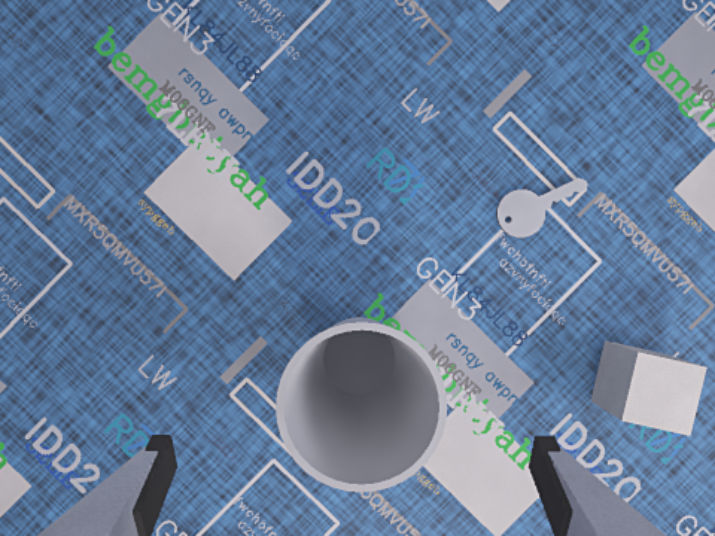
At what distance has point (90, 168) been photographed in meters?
0.30

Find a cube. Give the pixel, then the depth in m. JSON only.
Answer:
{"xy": [648, 387], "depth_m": 0.268}

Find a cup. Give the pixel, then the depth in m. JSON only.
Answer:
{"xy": [361, 405], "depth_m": 0.283}

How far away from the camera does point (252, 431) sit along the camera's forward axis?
0.30 meters

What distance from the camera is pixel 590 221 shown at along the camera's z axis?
301 mm

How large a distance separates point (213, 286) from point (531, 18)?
0.23m

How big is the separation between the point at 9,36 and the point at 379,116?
0.21 metres

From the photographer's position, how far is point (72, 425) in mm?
303

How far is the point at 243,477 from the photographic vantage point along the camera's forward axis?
304mm

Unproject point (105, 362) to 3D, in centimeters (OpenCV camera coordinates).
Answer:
(-14.2, 5.3, 30.2)

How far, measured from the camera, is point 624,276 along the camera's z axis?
302 millimetres

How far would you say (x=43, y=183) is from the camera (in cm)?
29.9

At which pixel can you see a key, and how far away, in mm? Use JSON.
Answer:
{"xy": [531, 207], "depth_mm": 297}

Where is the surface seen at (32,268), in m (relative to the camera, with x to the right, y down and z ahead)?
(-0.182, 0.000, 0.300)

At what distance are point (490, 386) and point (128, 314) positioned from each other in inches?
8.22

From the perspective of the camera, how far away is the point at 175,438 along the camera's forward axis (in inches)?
11.93

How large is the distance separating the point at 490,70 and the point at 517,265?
110 mm
